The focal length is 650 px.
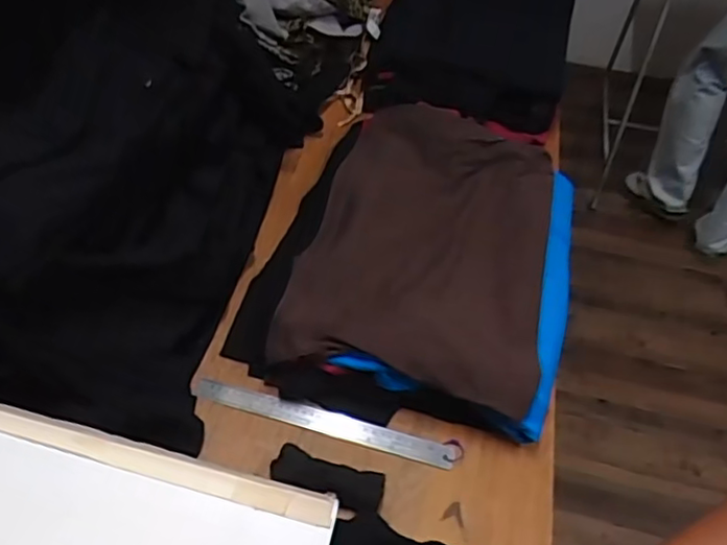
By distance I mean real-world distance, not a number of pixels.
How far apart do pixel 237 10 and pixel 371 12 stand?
1.369ft

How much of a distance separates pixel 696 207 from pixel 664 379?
692 millimetres

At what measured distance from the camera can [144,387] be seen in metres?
0.76

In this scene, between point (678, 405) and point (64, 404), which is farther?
point (678, 405)

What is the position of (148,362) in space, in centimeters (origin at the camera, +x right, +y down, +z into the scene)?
(-25.6, 10.8, 76.3)

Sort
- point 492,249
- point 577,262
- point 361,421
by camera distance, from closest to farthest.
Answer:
point 361,421 < point 492,249 < point 577,262

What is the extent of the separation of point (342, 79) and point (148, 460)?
2.845 feet

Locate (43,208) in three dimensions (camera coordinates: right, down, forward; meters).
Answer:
(-0.318, -0.064, 0.632)

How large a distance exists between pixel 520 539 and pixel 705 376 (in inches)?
54.16

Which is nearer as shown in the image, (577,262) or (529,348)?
(529,348)

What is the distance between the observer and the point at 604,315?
1.92 metres

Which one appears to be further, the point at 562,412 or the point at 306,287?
the point at 562,412

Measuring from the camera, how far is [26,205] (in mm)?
621

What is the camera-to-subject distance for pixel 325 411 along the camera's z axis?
799 millimetres

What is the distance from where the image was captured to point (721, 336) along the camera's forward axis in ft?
6.45

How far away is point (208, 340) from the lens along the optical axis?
2.758ft

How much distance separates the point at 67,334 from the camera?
68.3cm

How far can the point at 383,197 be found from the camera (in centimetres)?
96.3

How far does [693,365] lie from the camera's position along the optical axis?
188.2 cm

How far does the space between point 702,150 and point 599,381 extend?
833 mm

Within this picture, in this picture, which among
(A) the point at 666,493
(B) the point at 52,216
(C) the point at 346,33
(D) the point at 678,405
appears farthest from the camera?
(D) the point at 678,405

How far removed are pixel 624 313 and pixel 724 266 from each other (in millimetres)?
465

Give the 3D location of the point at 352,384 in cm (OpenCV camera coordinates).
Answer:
(-1.4, 13.6, 78.9)
